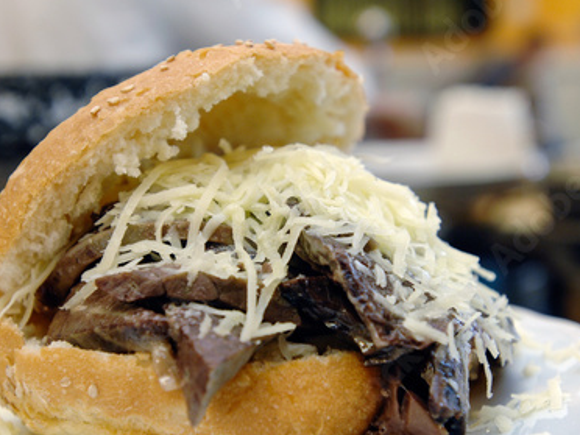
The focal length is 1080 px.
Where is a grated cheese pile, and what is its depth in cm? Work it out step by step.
Location: (276, 229)
Edge pixels: (127, 195), (504, 301)
Size in pixels = sqrt((504 - 127)**2 + (301 - 195)**2) = 392 px
Actual size ~ 10.2 cm
Distance from the camera = focal length * actual size / size in pixels = 1080 * 10.2 / 392 = 28.1 cm
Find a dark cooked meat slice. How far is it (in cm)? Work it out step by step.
Location: (189, 290)
Edge pixels: (97, 279), (297, 311)
Size in pixels = sqrt((297 - 97)**2 + (311 - 279)**2) = 203 px
Actual size ~ 4.9 cm
Distance from the camera = focal length * actual size / size in pixels = 1080 * 4.9 / 203 = 26.1 cm
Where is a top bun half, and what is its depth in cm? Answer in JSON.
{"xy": [159, 136], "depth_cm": 28.5}
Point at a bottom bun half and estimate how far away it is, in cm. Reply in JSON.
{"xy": [159, 418], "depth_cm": 26.2}
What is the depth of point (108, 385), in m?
0.262
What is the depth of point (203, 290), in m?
0.260
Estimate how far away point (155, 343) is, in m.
0.259
